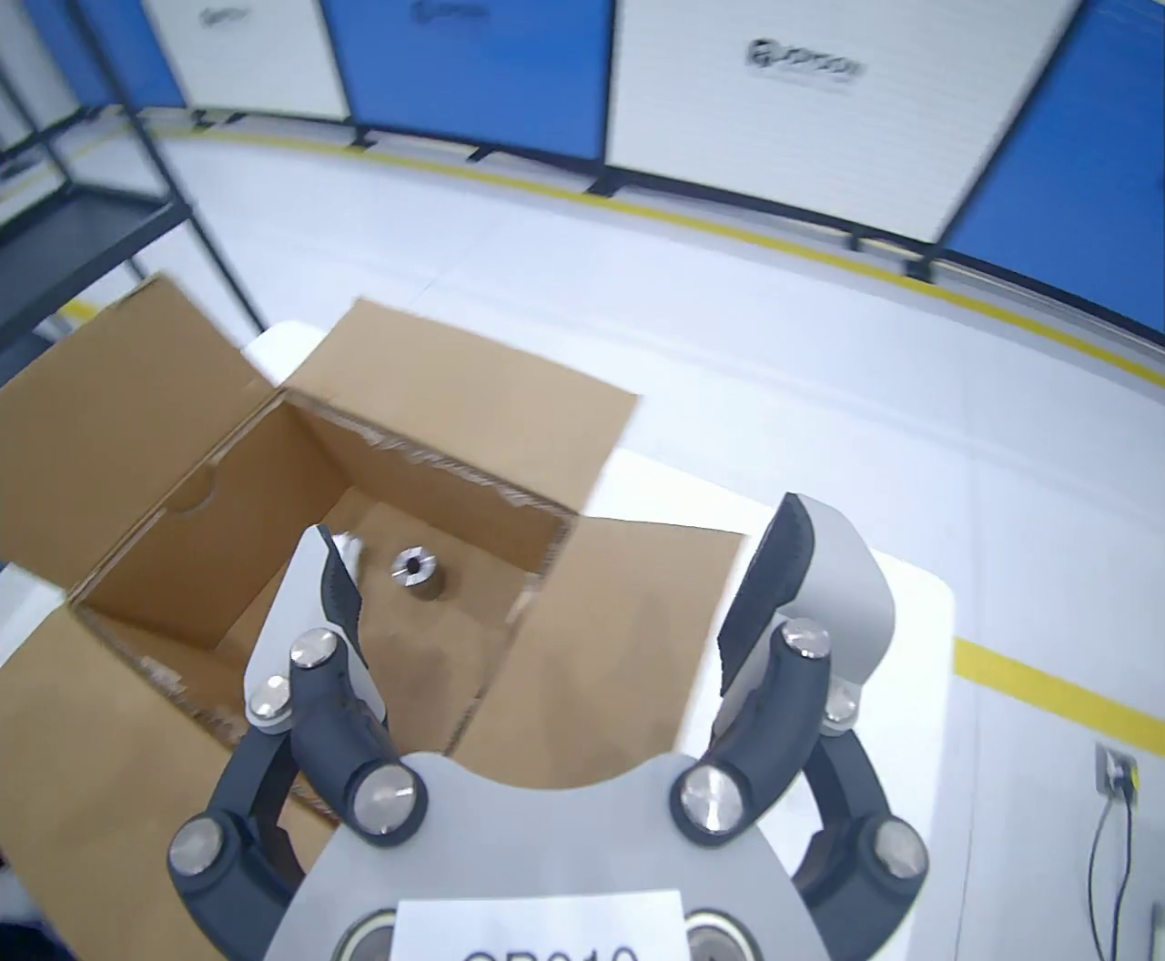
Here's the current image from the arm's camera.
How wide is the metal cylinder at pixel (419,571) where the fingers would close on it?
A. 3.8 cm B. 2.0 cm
A. 3.8 cm
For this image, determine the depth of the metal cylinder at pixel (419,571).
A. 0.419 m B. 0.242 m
A. 0.419 m
